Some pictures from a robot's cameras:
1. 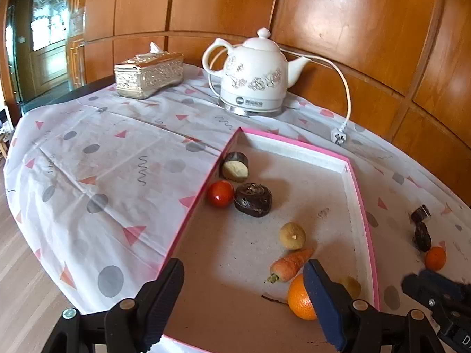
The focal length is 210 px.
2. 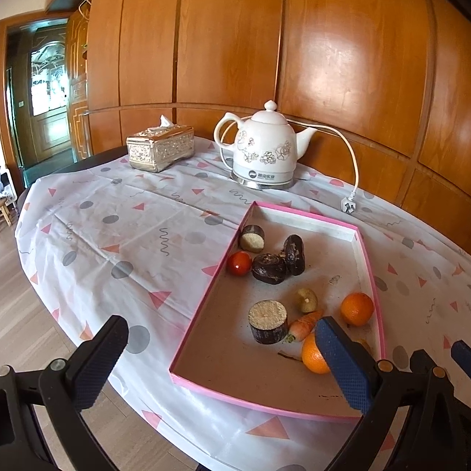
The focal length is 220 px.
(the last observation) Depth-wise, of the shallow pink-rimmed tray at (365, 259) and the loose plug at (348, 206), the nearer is the shallow pink-rimmed tray.
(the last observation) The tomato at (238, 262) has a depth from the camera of 255 millimetres.
